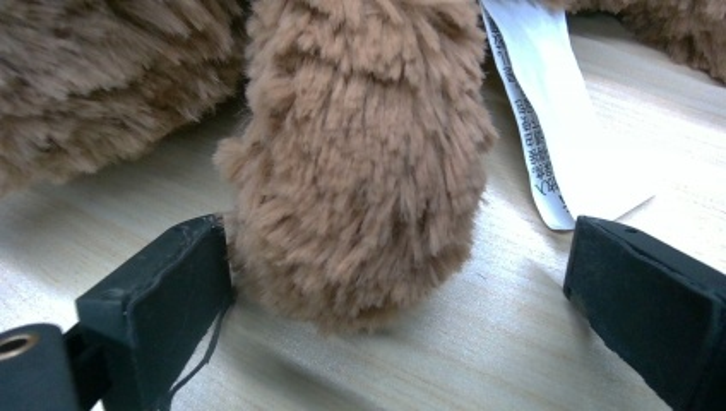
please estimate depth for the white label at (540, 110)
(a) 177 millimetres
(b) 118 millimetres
(b)
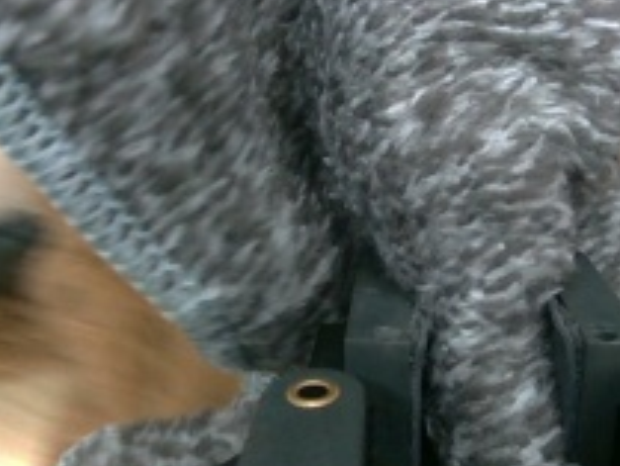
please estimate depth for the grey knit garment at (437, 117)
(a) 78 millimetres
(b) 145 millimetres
(a)
